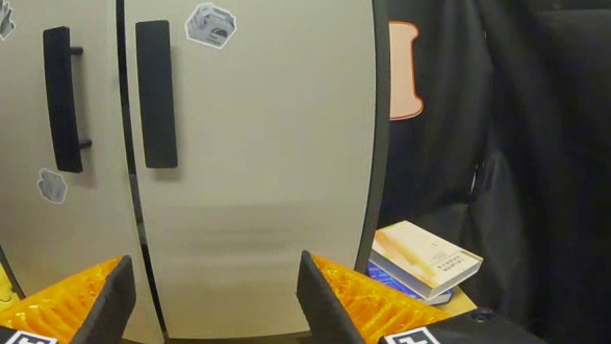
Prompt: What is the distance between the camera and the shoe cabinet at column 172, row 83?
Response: 23cm

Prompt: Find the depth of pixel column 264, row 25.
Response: 26cm

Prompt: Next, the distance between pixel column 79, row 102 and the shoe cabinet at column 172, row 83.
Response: 9cm

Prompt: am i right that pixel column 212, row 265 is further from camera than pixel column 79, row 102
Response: Yes

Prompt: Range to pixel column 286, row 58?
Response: 28cm

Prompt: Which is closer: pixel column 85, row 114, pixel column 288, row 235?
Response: Pixel column 85, row 114

